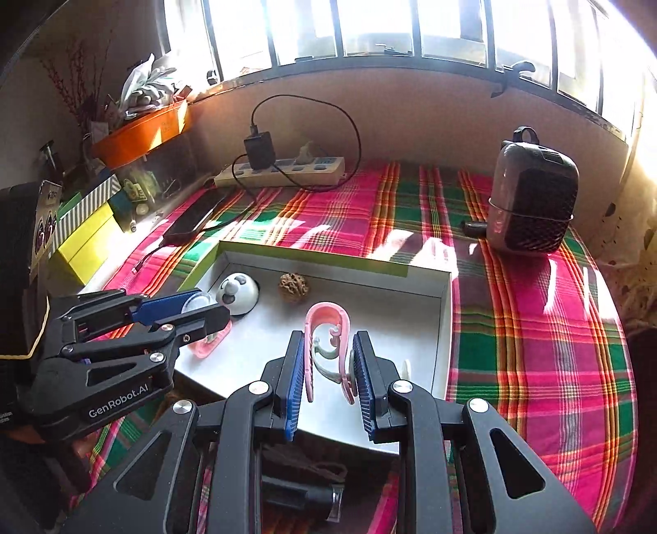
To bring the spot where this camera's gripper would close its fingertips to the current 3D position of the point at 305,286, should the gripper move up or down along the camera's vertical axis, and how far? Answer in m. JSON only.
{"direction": "up", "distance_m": 0.027}

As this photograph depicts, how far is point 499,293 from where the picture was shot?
0.212 metres

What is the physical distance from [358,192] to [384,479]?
365mm

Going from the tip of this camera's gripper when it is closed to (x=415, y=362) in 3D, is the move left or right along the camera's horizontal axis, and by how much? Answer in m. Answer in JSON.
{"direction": "right", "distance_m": 0.067}

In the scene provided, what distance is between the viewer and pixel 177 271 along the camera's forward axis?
295mm

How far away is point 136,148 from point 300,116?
1.127 ft

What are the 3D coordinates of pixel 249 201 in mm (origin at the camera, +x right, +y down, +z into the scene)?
(-132, -128, 406)

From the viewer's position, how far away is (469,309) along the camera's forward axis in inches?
8.13

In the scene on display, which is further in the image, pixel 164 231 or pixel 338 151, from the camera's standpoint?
pixel 338 151

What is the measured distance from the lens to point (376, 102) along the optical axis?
0.377 metres

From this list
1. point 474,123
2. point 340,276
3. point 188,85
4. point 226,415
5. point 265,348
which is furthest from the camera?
point 188,85

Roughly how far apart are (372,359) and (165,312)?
0.463 ft

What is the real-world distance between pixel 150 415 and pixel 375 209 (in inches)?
14.23

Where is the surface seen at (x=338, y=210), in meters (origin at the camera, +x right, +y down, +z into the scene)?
(0.017, -0.091, 0.341)

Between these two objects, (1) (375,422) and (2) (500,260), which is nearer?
(1) (375,422)

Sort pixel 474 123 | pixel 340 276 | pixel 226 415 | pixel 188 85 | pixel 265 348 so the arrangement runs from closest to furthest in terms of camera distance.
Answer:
pixel 226 415
pixel 265 348
pixel 340 276
pixel 474 123
pixel 188 85

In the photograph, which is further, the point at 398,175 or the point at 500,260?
the point at 398,175

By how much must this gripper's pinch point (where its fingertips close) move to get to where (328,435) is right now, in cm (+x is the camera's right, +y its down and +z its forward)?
(0.0, 7.3, 2.1)

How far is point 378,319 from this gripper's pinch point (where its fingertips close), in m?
0.093

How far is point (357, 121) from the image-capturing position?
1.358 ft

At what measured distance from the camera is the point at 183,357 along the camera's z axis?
0.665 feet

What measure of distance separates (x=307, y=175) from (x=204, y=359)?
320 millimetres

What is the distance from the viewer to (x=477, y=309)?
0.670 ft

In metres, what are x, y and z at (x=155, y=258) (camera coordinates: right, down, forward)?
(-0.260, -0.026, 0.322)

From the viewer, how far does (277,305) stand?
0.235 m

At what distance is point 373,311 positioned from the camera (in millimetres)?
218

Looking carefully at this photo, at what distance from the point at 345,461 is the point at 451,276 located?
0.529 feet
